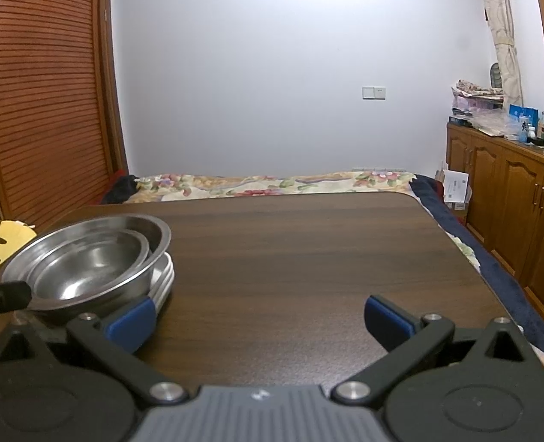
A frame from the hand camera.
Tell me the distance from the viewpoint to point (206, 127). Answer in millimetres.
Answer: Roughly 2283 mm from the viewpoint.
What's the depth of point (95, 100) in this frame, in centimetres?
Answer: 127.9 cm from the camera.
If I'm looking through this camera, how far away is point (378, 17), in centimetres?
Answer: Around 184.6 cm.
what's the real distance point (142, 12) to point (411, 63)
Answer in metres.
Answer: approx 2.082 m
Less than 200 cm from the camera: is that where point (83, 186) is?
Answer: yes
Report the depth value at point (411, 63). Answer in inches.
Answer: It's about 76.6 in away.
